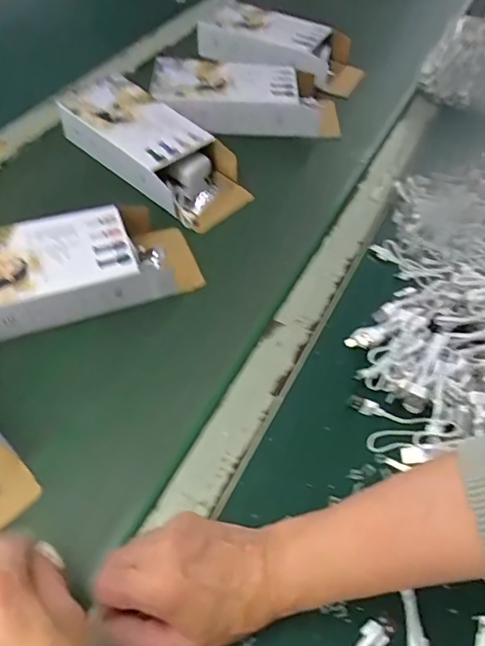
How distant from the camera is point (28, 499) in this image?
382 millimetres

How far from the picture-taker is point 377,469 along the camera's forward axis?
398 mm

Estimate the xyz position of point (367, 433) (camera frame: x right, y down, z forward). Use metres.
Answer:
(0.104, 0.092, 0.415)

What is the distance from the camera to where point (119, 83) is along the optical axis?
0.644 m

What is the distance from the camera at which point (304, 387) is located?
17.46 inches

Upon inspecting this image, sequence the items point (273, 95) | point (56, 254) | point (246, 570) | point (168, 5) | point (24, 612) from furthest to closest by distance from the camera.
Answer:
point (168, 5), point (273, 95), point (56, 254), point (246, 570), point (24, 612)

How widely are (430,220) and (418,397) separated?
22.1 centimetres

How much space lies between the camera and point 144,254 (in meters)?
0.537

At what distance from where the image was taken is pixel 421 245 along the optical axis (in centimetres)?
53.6

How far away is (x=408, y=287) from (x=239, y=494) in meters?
0.266

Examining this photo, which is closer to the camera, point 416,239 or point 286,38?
point 416,239

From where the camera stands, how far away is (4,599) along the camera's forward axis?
0.240 metres

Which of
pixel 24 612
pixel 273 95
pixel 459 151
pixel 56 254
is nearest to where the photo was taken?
pixel 24 612

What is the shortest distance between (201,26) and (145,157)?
13.83 inches

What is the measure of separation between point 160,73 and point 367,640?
666mm

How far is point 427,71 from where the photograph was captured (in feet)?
2.289

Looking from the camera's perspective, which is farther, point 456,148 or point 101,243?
point 456,148

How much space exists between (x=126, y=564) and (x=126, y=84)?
0.565 meters

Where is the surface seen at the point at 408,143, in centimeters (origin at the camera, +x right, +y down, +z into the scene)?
(22.8, -24.6, 68.5)

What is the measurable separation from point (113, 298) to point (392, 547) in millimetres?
322

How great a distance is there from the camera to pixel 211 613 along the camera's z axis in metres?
0.300

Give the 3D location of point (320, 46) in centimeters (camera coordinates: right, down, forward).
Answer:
(12.1, -42.9, 77.4)

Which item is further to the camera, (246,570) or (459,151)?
(459,151)
